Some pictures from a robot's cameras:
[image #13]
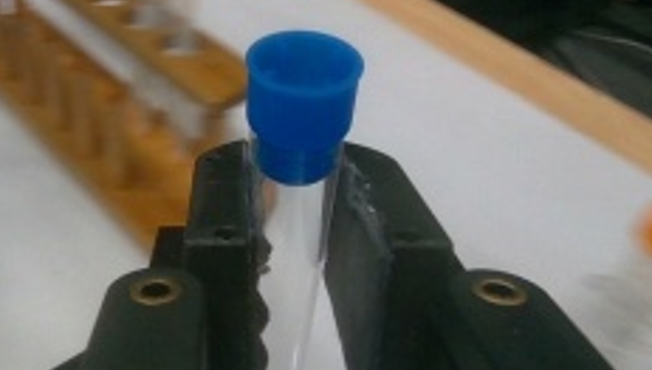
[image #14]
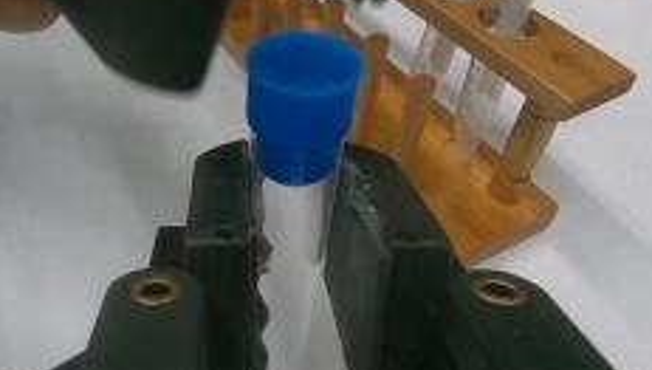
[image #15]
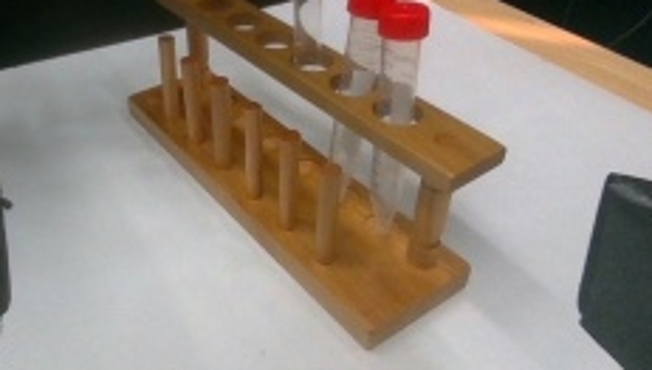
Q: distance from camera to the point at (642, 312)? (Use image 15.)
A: Its depth is about 8.6 cm.
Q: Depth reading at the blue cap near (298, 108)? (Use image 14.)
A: The blue cap near (298, 108) sits about 6.9 cm away.
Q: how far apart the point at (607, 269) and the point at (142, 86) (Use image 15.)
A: approx 41.0 cm
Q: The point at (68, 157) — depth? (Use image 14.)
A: It's 28.7 cm away.
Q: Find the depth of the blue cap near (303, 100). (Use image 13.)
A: 6.8 cm from the camera.
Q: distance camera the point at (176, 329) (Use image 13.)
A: The depth is 6.3 cm.
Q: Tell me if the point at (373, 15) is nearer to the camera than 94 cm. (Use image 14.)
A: Yes
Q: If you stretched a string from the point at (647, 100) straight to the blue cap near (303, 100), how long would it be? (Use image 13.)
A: approx 186.3 cm
